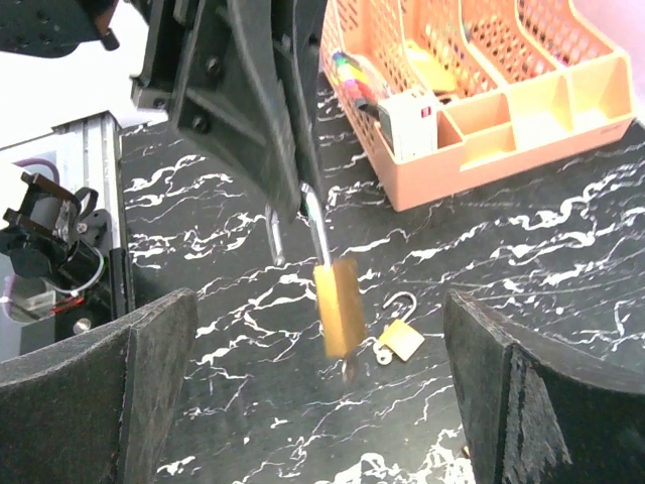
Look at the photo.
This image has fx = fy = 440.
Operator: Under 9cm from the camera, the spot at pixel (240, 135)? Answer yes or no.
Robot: No
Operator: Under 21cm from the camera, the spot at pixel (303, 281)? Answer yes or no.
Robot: No
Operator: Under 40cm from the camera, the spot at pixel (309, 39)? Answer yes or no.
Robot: Yes
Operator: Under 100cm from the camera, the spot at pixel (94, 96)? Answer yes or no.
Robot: Yes
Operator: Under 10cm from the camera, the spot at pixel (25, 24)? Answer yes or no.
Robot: No
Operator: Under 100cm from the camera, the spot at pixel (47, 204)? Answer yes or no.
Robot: Yes
